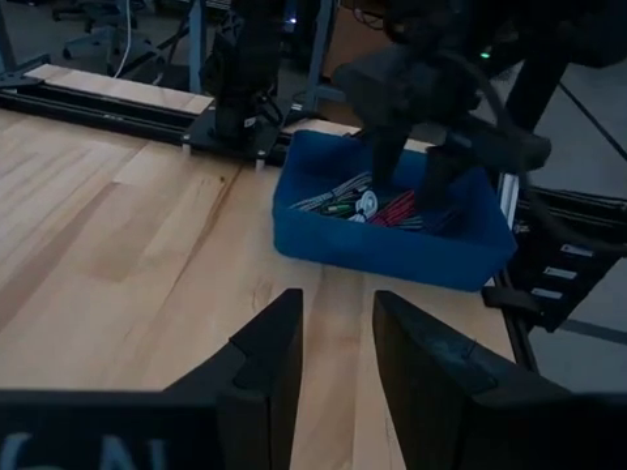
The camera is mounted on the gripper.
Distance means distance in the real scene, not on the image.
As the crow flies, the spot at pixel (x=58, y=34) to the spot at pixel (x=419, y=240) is 377.3 cm.
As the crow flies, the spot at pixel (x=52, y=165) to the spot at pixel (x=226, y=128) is 22.5 cm.
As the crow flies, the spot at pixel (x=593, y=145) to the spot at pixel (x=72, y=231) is 363.0 cm.
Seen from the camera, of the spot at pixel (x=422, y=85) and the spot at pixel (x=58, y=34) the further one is the spot at pixel (x=58, y=34).
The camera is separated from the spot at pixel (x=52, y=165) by 52.2 cm.
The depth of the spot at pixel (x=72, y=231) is 43.6 cm.
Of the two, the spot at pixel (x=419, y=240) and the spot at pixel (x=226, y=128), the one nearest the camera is the spot at pixel (x=419, y=240).
